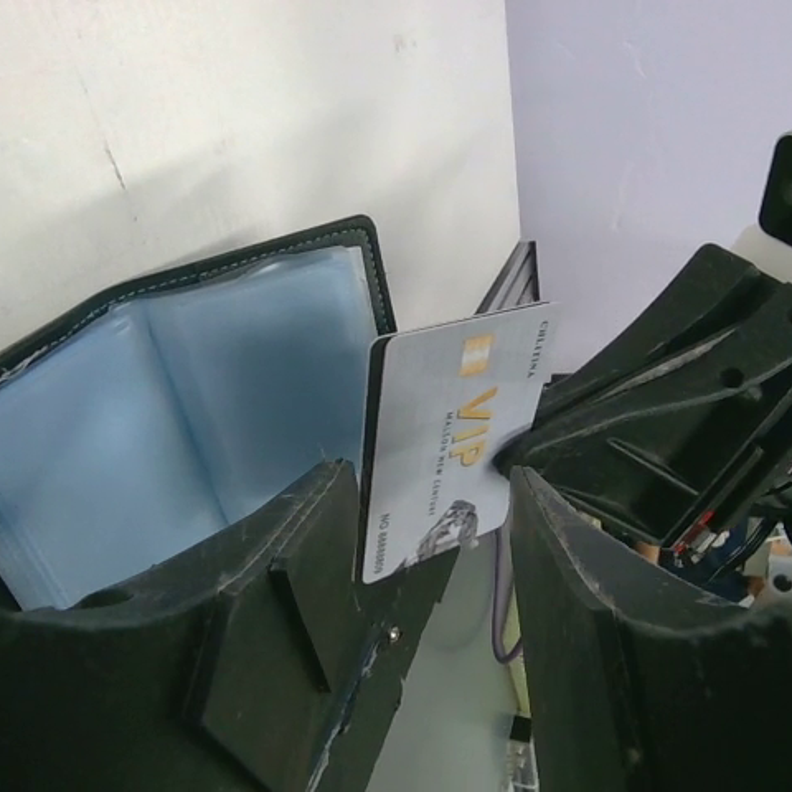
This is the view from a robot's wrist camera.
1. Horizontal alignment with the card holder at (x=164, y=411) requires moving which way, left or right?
The answer is left.
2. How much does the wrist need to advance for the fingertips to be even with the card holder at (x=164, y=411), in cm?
3.5 centimetres along the approach axis.
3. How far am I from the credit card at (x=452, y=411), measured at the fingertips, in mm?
26 millimetres away.
